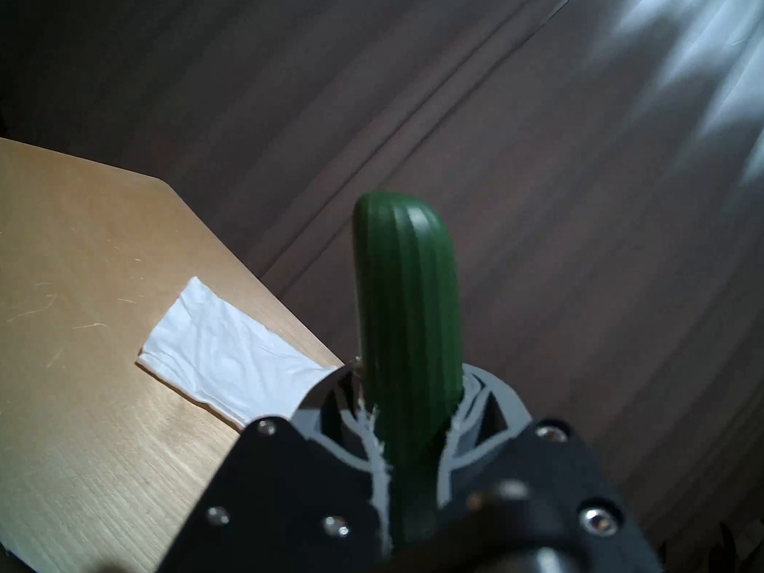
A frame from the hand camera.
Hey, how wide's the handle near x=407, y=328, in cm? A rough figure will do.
3 centimeters
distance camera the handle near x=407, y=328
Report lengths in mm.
89 millimeters
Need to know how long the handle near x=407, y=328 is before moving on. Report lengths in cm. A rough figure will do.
7 centimeters
